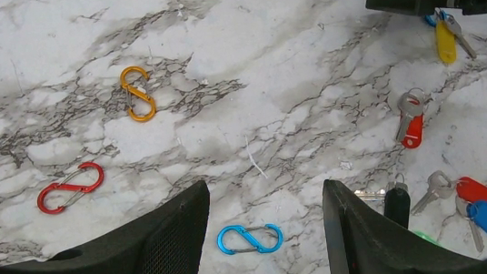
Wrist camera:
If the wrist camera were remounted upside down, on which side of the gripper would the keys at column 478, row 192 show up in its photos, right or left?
left
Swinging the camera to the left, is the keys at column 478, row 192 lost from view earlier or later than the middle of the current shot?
earlier
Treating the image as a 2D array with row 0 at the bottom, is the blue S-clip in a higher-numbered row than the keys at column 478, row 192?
no
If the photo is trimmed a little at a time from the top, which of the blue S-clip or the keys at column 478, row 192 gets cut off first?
the keys
